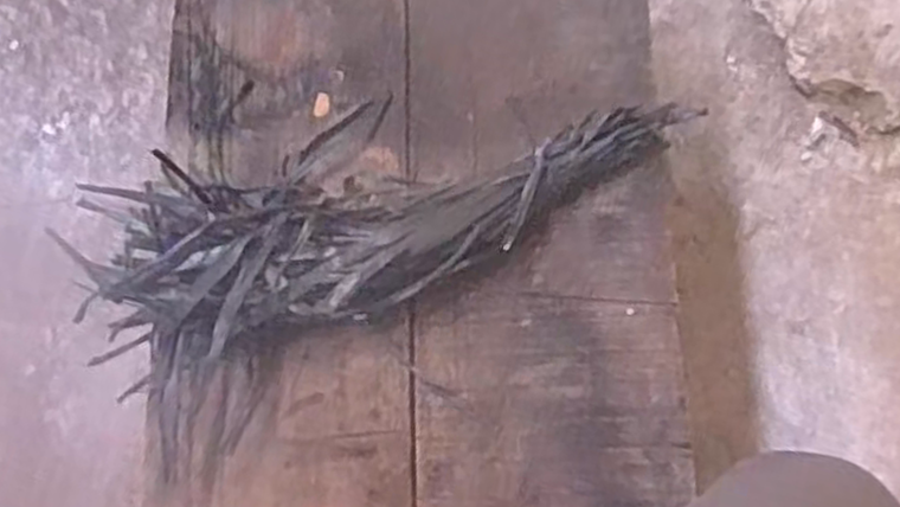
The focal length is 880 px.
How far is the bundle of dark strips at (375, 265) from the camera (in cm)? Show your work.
Endpoints: (74, 319), (689, 108)
Physical size ≈ 44.0 cm
Size in pixels = sqrt((689 - 74)^2 + (319 - 108)^2) = 650 px
Distance = focal length * physical size / size in pixels = 880 * 44.0 / 650 = 59.6 cm
